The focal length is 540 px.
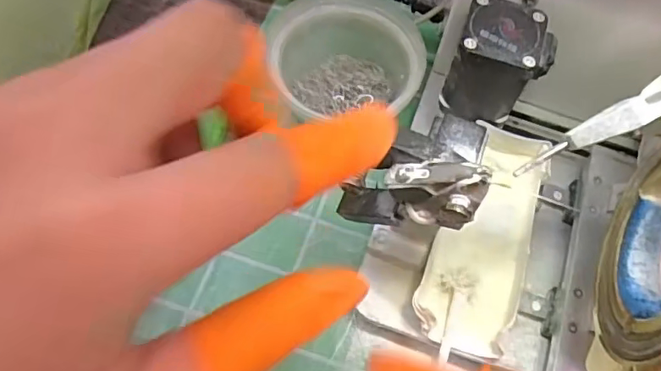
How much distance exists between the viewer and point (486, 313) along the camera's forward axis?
0.30m

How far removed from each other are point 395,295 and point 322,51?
181mm

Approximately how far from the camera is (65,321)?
4.20 inches

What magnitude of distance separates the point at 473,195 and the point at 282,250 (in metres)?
0.16

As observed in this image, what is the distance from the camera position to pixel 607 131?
180 mm

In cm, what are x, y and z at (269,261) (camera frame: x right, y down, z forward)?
(-3.6, 4.6, 32.7)

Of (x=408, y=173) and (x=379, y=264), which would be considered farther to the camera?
(x=379, y=264)

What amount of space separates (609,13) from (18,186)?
285mm

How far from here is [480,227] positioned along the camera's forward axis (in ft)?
1.05

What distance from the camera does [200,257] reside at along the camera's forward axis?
0.12m

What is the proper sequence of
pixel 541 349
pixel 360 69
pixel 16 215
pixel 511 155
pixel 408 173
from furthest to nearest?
pixel 360 69, pixel 511 155, pixel 541 349, pixel 408 173, pixel 16 215

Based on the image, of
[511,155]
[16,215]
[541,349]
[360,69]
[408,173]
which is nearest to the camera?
[16,215]

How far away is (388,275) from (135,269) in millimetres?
212

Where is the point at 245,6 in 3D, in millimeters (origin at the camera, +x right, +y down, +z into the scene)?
(-64, -137, 412)

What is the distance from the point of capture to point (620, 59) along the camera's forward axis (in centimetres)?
29.4

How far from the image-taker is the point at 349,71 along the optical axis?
1.228 feet

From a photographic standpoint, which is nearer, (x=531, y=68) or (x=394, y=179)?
(x=394, y=179)

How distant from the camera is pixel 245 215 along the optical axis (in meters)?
0.13

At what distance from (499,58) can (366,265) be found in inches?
5.31

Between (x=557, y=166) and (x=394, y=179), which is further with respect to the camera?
(x=557, y=166)

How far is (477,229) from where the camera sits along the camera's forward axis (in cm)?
32.1

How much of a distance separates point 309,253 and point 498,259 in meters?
0.11

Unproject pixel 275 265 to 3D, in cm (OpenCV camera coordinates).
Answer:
(-3.2, 4.8, 32.6)
